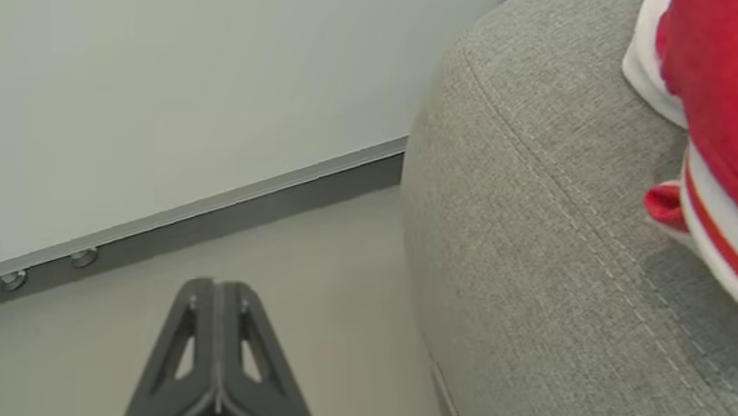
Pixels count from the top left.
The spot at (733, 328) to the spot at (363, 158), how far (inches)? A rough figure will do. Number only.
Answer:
21
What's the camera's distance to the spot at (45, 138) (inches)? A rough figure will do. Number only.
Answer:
24
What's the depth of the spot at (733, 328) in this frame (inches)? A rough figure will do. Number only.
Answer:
8
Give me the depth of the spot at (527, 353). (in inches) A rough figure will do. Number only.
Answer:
11
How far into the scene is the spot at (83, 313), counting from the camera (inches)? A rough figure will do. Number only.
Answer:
28
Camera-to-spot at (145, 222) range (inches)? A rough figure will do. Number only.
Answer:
28
